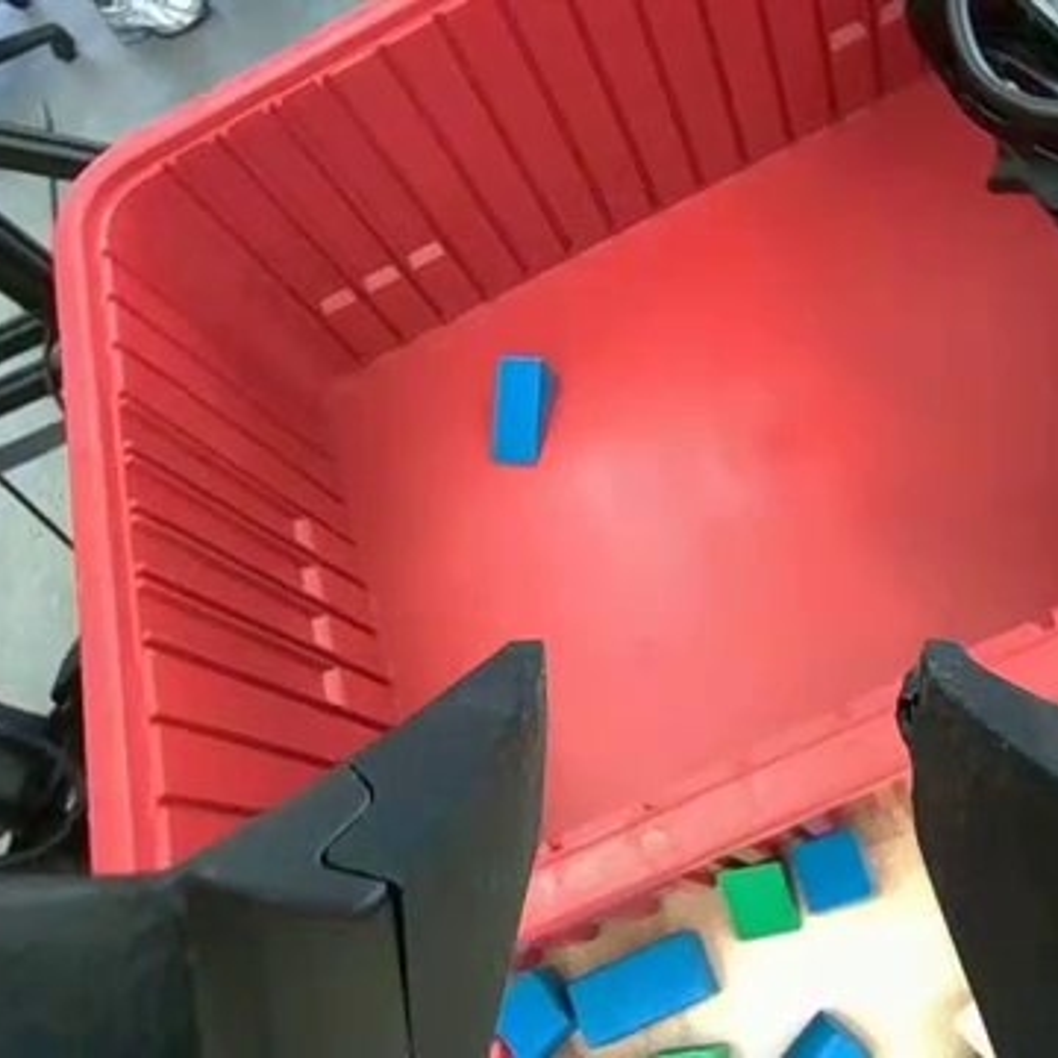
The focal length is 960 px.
narrower than 5 centimeters, the blue block at [830, 856]? Yep.
